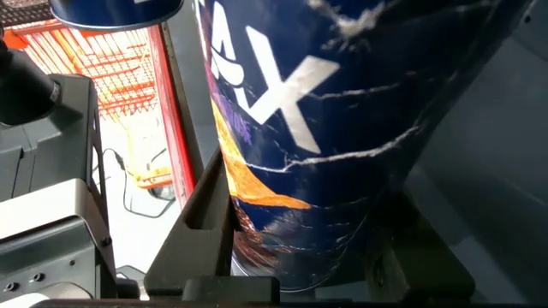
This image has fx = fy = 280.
The distance between the camera and the surface at (34, 32) comes out to 52.9 centimetres.
For the surface at (110, 269) versus the surface at (497, 191), the deeper object is the surface at (110, 269).
The surface at (32, 133) is more remote from the camera than the surface at (51, 229) by 5.2 centimetres.
Of the pair the surface at (49, 89) and the surface at (502, 217), the one farther out is the surface at (49, 89).
